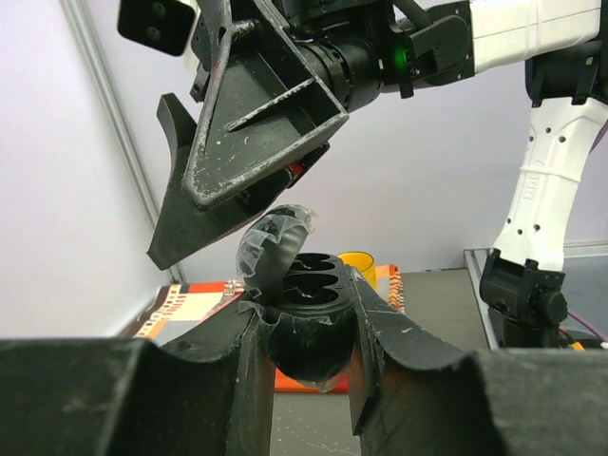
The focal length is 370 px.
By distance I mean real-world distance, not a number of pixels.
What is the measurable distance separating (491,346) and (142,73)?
2.834 ft

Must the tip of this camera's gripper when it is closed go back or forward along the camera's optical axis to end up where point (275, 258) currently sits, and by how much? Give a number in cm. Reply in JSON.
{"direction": "back", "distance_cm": 3.3}

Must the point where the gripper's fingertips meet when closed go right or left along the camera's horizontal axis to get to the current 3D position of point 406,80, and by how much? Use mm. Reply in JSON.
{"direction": "right", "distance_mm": 70}

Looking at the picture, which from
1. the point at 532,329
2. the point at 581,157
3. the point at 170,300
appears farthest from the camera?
the point at 170,300

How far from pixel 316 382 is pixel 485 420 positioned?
81 mm

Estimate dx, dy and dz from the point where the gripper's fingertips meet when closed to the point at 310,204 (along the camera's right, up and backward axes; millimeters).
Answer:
(2, 73, -692)

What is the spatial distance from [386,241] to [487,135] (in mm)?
297

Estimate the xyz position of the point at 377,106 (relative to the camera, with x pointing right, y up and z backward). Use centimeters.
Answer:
(13.5, 23.9, -72.7)

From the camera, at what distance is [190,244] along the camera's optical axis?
20.2 cm

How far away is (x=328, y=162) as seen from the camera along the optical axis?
2.605ft

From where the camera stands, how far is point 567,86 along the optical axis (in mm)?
398

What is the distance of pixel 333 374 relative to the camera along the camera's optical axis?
0.353 ft

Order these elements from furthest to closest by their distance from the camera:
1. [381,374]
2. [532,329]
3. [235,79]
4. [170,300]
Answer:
[170,300], [532,329], [235,79], [381,374]

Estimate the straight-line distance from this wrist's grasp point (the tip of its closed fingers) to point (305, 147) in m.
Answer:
0.056

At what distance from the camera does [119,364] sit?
34mm

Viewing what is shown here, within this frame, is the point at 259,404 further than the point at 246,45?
No

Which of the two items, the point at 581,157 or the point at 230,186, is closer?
the point at 230,186

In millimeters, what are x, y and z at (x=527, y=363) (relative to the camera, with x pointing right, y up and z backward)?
(20, -12, -33)

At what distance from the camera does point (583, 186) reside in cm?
70.4

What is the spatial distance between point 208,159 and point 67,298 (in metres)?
0.741

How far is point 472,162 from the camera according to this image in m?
0.729

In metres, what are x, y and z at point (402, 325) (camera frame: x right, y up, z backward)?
(0.022, -0.023, -0.089)

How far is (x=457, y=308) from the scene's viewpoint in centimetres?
63.3

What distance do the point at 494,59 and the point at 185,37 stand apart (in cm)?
24.8

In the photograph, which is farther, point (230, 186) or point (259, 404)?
point (230, 186)

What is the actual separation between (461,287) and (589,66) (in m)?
0.414

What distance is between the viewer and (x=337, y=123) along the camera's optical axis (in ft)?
0.545
